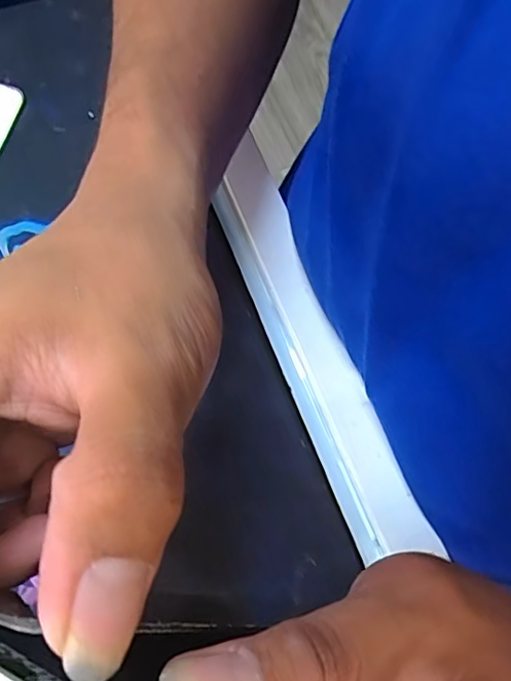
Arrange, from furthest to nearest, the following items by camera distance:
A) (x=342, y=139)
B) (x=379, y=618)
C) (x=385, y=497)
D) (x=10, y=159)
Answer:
1. (x=10, y=159)
2. (x=385, y=497)
3. (x=342, y=139)
4. (x=379, y=618)

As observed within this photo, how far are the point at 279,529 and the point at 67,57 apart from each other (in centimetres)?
30.5

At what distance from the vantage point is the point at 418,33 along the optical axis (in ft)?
0.69

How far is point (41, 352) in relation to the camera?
0.12 m

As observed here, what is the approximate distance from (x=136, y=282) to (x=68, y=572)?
0.07 metres

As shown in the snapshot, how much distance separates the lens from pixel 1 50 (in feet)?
1.19

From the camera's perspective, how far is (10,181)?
1.075 feet

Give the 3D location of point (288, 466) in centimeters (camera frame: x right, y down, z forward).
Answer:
(1.5, 6.4, 28.0)

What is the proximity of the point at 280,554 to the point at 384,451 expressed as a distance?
0.07 metres

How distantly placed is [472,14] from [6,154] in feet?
0.82

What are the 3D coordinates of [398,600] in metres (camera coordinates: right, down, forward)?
(0.032, 0.059, 0.128)

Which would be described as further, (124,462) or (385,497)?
(385,497)

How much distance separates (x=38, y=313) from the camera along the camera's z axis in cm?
12.8

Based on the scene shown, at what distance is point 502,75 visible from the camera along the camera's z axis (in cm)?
18.5

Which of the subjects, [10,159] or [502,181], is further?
[10,159]

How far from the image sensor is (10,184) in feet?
1.07

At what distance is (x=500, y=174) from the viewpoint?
191 millimetres

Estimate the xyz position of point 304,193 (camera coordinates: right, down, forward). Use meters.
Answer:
(0.022, -0.068, 0.303)

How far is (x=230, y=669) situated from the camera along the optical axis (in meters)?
0.11

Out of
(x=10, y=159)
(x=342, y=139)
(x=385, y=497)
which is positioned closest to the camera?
(x=342, y=139)

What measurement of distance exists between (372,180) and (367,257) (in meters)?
0.03

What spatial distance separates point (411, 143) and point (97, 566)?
174 mm

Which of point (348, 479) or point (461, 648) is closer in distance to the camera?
point (461, 648)
